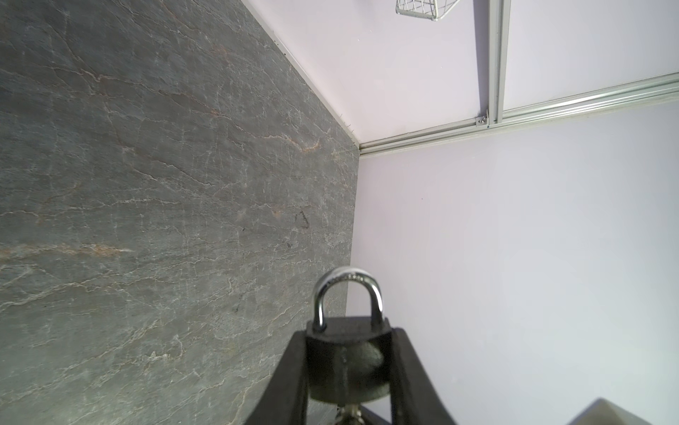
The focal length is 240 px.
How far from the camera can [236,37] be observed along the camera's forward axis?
392 mm

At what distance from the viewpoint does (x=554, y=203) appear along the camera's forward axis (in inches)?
21.69

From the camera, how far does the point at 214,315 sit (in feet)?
1.094

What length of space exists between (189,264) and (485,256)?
0.616 meters

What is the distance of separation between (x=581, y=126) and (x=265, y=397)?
804 mm

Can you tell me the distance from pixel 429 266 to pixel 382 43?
509 mm

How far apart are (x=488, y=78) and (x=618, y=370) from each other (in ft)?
1.931

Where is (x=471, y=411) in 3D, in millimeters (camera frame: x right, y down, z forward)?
(280, 414, 523)

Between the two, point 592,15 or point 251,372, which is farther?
point 592,15

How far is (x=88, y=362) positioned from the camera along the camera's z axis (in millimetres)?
226

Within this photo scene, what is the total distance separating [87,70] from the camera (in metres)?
0.237

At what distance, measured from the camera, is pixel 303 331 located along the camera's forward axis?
89mm

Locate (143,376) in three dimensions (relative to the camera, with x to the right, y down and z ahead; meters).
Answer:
(-0.220, 0.171, 0.261)

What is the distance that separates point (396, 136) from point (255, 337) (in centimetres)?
64.3

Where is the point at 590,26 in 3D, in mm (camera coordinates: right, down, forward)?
(439, -305, 424)

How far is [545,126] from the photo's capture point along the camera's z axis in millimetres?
599

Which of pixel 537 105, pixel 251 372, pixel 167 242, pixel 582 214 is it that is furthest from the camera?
pixel 537 105

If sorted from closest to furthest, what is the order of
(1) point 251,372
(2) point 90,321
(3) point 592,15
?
(2) point 90,321 < (1) point 251,372 < (3) point 592,15

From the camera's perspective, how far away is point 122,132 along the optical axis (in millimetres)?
258

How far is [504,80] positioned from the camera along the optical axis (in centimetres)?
50.8

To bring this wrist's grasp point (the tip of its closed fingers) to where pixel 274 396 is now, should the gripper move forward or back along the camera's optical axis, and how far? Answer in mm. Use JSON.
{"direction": "back", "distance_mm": 31}

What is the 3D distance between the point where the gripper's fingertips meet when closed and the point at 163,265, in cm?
28.6

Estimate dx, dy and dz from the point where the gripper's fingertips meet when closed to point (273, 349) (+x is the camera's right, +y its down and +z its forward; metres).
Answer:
(-0.123, 0.179, 0.327)

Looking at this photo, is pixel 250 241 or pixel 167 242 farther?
pixel 250 241

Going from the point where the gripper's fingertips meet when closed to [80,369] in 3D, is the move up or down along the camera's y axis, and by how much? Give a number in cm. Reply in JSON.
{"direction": "down", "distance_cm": 8.8}

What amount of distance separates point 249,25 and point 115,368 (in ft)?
1.603

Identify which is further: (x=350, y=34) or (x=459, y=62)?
(x=459, y=62)
